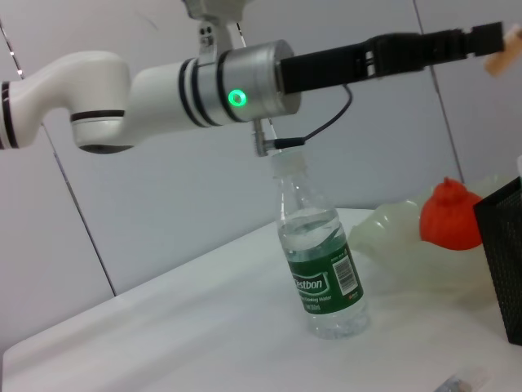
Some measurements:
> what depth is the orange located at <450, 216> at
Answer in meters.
0.526 meters
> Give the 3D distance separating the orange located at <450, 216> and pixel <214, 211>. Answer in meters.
0.524 meters
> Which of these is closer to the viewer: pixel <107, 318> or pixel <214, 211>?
pixel <107, 318>
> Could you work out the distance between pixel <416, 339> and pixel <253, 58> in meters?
0.267 meters
